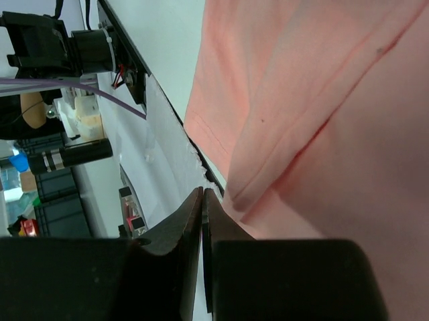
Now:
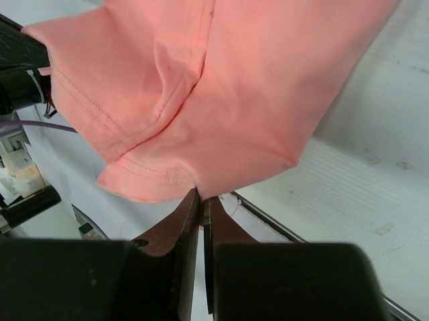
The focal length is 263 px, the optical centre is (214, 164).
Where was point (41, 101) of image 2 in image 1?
[113, 70]
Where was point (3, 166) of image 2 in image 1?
[74, 108]
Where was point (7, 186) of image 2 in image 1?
[72, 127]
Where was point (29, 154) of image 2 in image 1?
[98, 103]
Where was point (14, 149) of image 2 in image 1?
[87, 94]
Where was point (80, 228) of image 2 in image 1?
[120, 189]
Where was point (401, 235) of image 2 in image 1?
out of view
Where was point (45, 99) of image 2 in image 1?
[116, 69]
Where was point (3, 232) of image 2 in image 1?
[56, 169]
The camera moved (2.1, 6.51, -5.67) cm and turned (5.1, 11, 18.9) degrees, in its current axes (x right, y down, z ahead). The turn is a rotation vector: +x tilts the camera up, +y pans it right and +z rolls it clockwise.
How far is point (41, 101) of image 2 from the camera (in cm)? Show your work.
Match in image 1: (113, 70)
Lens distortion: small
With the camera's turn undone = (113, 70) rotated by (-5.1, -11, -18.9) degrees = (29, 136)
Disparity in y = 136 - 101 = 35 px
Pixels from centre = 136 - 164 = -28 px
Depth = (focal length × move down - pixels from centre × move ahead) / disparity = (263 × 6.51 - (-28) × (-5.67)) / 35 = (1712.13 - 158.76) / 35 = 1553.37 / 35 = 44.4 cm
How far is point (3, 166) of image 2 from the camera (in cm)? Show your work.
Match in image 1: (74, 108)
Lens distortion: small
With the camera's turn undone = (74, 108) rotated by (-5.1, -11, -18.9) degrees = (-6, 189)
Disparity in y = 189 - 166 = 23 px
Pixels from centre = 189 - 164 = 25 px
Depth = (focal length × move down - pixels from centre × move ahead) / disparity = (263 × 6.51 - 25 × (-5.67)) / 23 = (1712.13 - (-141.75)) / 23 = 1853.88 / 23 = 80.6 cm
